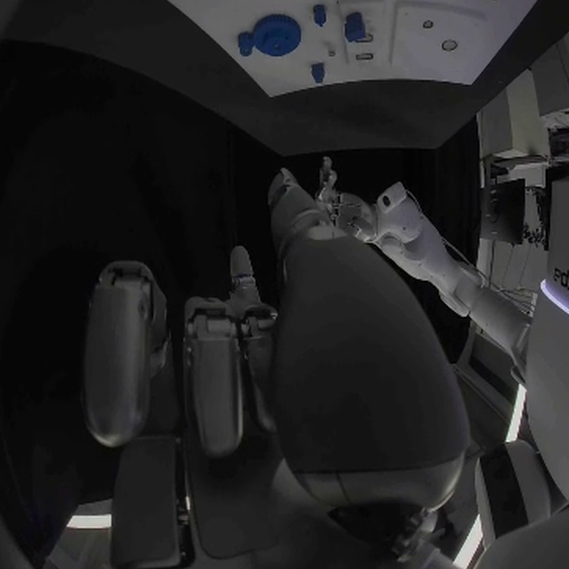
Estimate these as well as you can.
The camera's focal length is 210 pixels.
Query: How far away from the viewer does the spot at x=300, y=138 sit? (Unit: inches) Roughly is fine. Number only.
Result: 23
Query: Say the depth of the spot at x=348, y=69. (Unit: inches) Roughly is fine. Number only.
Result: 10
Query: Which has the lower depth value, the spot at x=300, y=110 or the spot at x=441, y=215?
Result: spot at x=300, y=110
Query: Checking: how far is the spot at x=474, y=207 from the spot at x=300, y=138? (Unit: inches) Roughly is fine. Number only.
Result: 51
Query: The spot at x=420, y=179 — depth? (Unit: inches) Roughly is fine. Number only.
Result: 43
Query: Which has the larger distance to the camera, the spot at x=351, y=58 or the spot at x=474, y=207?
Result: spot at x=474, y=207
